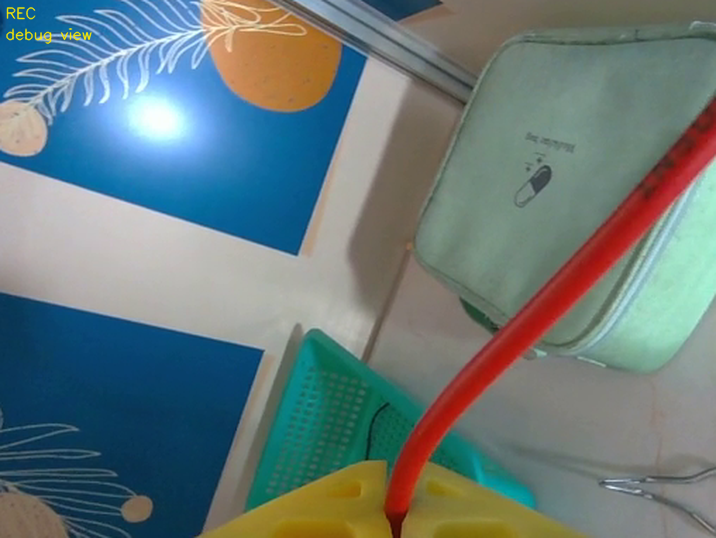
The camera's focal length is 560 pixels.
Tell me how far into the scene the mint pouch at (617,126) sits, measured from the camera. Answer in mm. about 364 mm
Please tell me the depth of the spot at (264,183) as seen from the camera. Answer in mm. about 651 mm
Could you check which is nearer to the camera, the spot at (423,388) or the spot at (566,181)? the spot at (566,181)
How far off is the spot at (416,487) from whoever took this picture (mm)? about 77 mm
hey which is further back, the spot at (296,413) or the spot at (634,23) the spot at (296,413)
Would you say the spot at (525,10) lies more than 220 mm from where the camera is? yep
